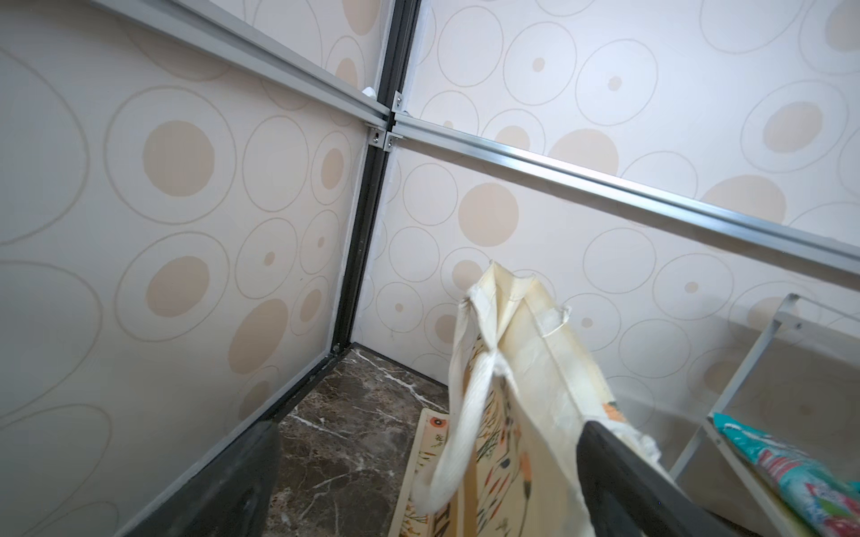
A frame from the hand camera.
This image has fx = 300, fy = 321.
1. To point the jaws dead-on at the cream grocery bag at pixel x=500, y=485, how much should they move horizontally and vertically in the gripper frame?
Right by 5.4 cm / down by 13.5 cm
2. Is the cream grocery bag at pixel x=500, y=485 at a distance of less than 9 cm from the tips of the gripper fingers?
No
